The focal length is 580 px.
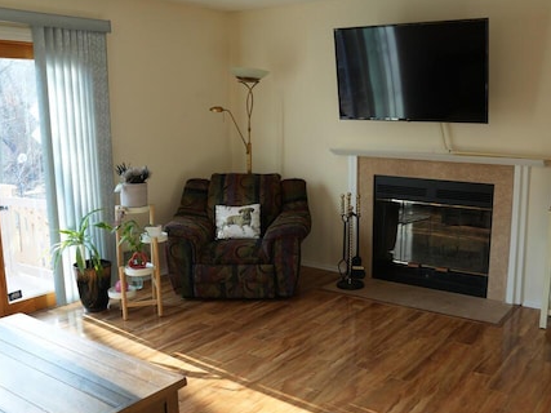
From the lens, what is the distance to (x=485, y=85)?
3.99m

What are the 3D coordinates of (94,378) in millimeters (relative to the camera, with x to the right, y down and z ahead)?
(-721, 693, 2374)

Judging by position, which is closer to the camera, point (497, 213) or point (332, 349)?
point (332, 349)

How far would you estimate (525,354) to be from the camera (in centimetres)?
344

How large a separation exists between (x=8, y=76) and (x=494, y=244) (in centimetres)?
371

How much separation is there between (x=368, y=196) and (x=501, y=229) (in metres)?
1.17

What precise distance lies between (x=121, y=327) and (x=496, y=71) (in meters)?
3.25

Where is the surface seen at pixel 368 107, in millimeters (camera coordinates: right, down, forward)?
(747, -790, 4650)

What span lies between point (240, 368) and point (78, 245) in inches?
69.3

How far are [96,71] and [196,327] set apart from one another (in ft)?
6.88

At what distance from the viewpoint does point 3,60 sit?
13.6ft

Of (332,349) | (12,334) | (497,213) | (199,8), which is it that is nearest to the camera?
(12,334)

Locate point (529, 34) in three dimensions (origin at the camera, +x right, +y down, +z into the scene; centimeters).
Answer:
(179, -121, 401)

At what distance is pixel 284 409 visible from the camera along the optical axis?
114 inches

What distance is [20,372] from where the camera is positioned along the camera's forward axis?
8.06 feet

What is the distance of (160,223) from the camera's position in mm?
5309

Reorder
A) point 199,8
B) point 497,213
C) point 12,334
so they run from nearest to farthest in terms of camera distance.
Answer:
point 12,334, point 497,213, point 199,8

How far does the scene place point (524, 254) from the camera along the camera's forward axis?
13.9 feet

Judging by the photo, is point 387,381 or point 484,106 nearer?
point 387,381

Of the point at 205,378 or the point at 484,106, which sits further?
the point at 484,106

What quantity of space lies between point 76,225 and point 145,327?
3.35 feet

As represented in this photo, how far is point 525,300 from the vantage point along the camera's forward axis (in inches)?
168

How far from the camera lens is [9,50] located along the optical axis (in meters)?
4.15
